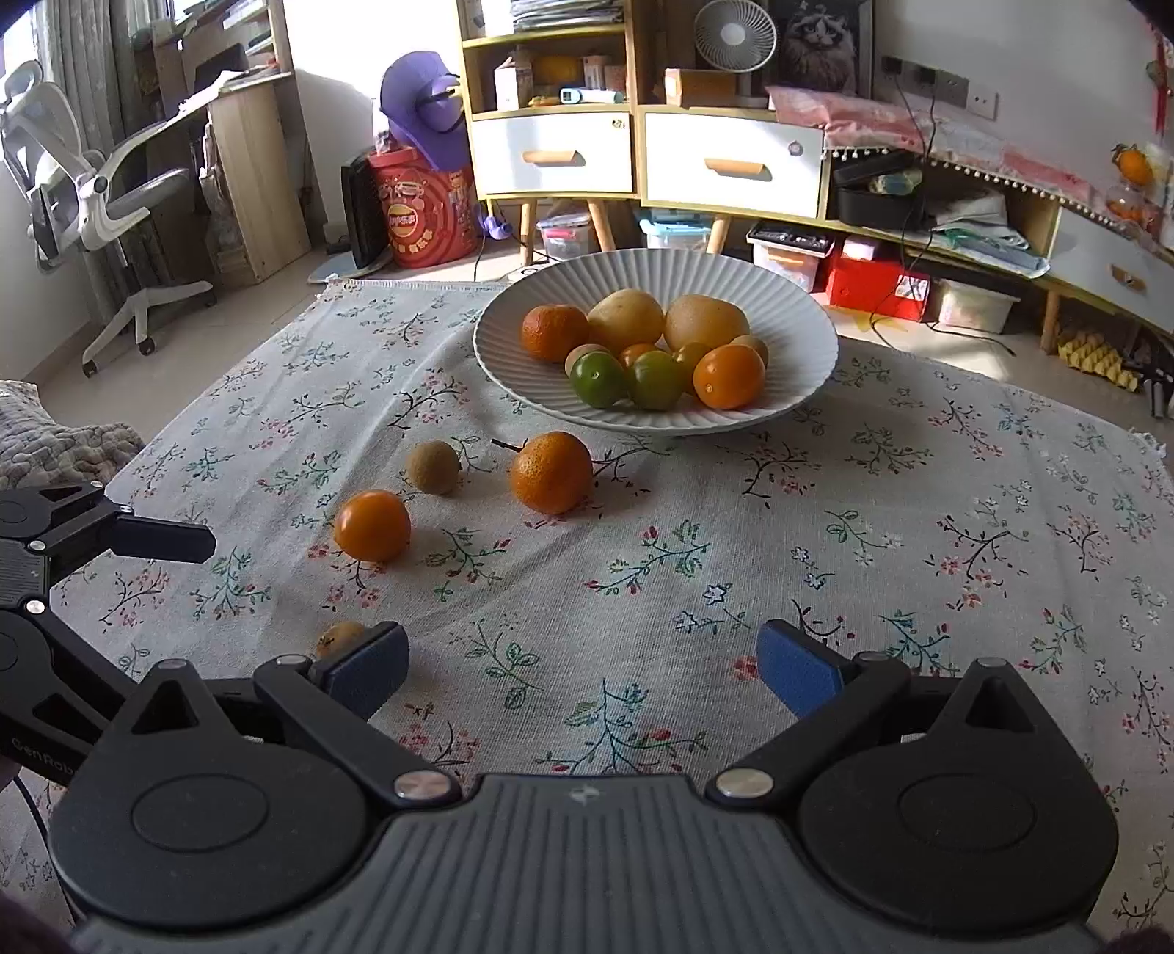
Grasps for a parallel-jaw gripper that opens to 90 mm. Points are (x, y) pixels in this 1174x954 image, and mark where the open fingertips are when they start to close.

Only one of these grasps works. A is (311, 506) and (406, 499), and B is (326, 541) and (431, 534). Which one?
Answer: B

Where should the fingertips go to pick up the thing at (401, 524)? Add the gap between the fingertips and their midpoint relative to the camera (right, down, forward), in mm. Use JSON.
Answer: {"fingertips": [[323, 565], [431, 509]], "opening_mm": 57, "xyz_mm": [-93, 17, 236]}

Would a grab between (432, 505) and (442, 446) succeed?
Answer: Yes

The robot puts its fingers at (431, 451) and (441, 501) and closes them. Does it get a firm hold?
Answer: Yes

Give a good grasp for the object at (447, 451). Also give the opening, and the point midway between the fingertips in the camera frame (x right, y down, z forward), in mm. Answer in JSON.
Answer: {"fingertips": [[393, 484], [479, 473]], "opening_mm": 44, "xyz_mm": [-72, -10, 261]}

